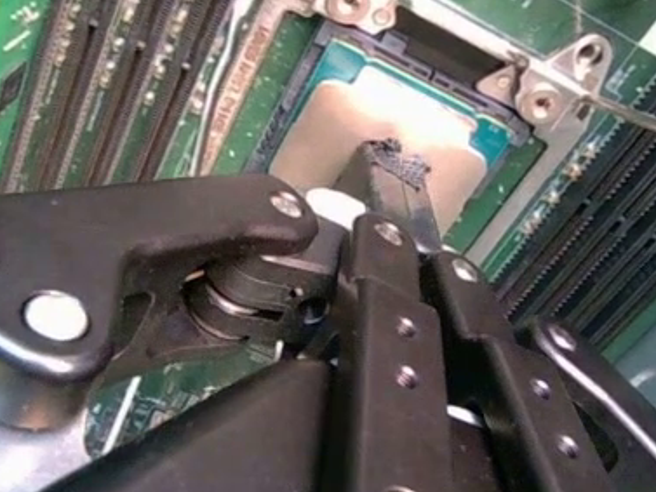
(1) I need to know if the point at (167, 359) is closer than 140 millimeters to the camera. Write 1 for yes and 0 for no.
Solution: 1
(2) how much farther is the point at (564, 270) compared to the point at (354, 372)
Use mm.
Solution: ~92 millimeters
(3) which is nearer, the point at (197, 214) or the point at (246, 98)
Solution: The point at (197, 214)
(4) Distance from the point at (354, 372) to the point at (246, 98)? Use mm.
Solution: ~88 millimeters
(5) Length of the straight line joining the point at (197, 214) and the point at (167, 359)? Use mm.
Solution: ~24 millimeters
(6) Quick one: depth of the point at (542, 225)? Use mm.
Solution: ~167 millimeters
